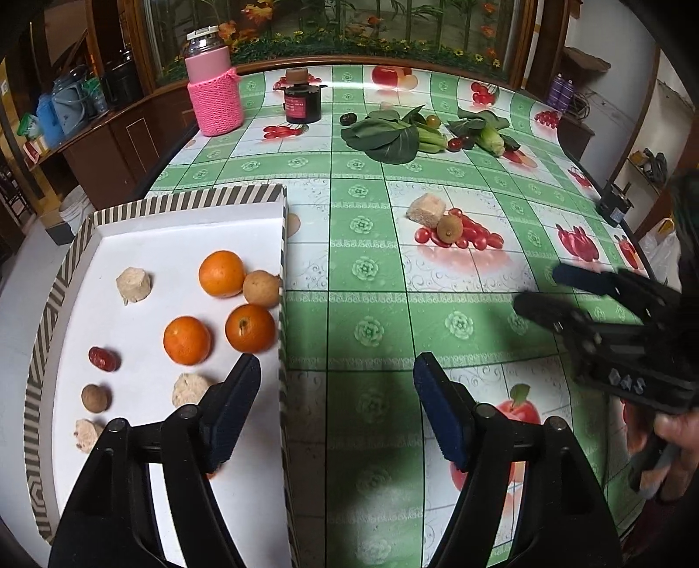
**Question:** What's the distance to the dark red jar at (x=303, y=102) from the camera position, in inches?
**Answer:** 12.8in

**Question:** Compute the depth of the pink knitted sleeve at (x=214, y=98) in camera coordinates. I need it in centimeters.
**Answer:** 29.5cm

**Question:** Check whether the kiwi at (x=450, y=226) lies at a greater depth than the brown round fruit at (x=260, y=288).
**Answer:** yes

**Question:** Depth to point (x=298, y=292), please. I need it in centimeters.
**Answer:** 19.6cm

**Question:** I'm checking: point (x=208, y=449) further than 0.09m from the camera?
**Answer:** no

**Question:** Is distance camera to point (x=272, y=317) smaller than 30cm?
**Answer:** yes

